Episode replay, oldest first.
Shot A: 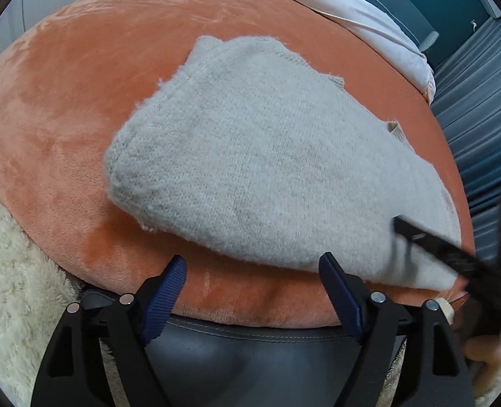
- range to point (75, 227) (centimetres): 9.4
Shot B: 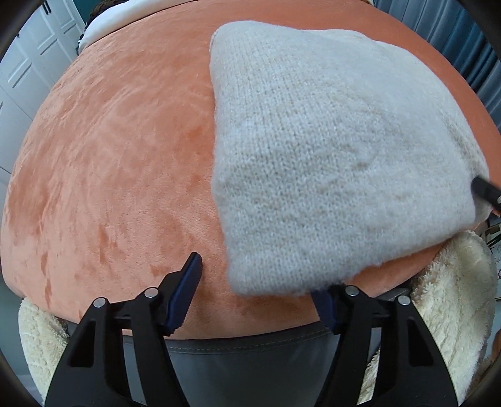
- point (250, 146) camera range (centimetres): 8.6
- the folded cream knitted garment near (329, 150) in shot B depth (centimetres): 8.3
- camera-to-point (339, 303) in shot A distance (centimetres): 8.1
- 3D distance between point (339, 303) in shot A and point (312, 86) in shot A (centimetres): 20.6
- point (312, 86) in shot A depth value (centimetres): 19.2
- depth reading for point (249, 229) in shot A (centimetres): 11.0
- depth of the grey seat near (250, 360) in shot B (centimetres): 13.8
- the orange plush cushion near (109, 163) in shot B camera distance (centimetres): 16.5
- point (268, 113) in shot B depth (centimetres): 8.7
